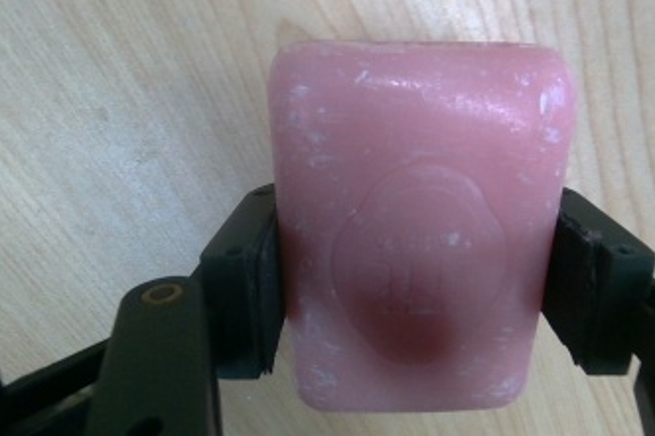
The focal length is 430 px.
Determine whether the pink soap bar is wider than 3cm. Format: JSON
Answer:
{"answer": true}
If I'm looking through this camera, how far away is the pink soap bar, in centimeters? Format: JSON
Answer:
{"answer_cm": 6.3}
